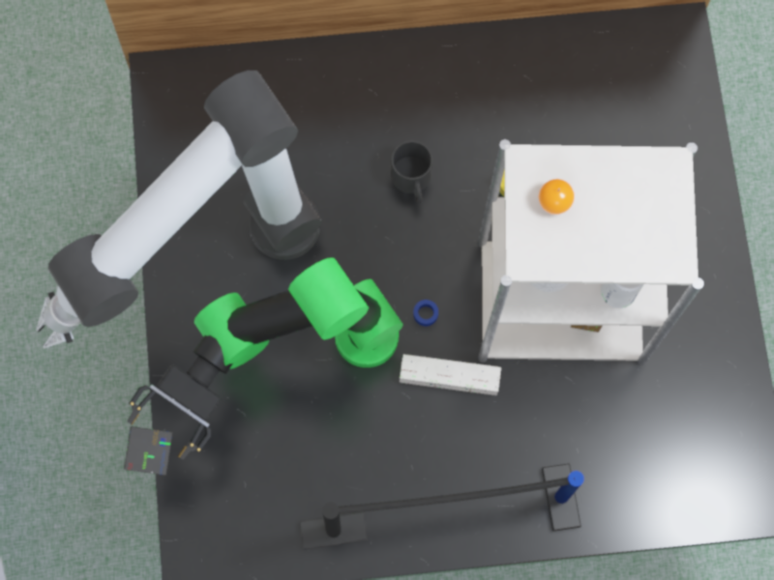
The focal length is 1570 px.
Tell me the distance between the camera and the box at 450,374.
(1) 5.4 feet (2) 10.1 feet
2
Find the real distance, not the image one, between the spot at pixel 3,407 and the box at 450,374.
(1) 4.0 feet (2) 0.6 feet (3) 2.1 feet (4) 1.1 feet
1
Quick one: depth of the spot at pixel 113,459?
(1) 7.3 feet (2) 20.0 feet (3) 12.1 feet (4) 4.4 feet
3
